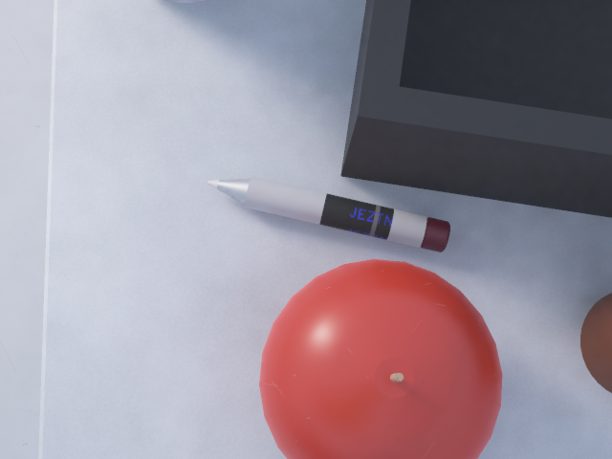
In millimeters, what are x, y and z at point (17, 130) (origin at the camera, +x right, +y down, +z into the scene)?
(-340, -117, 985)

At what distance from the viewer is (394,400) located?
246 mm

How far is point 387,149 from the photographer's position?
293 millimetres

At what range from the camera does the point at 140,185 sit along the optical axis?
334 millimetres

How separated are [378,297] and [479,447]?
2.27 inches

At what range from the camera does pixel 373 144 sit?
0.952ft

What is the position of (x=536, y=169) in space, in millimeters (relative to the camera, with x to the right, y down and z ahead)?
(80, -21, 290)

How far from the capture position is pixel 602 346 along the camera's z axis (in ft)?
1.00

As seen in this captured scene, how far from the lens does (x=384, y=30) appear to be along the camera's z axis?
0.27m

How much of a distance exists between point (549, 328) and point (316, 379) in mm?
120

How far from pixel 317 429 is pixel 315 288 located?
0.05 m

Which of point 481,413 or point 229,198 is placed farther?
point 229,198

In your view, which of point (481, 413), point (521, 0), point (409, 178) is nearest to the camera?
point (481, 413)

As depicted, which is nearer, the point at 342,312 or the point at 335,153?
the point at 342,312

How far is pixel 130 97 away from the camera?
34.1cm

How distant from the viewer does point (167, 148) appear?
0.34 meters

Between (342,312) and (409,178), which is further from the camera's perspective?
(409,178)

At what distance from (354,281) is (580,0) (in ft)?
0.57

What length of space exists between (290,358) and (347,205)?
8.3cm

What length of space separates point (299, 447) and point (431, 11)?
7.49 inches

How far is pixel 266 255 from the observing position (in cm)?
33.0

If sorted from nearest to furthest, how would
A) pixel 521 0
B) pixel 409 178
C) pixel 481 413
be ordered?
pixel 481 413 < pixel 409 178 < pixel 521 0

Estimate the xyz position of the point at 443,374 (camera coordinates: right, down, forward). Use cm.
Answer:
(4.1, 4.3, 25.0)
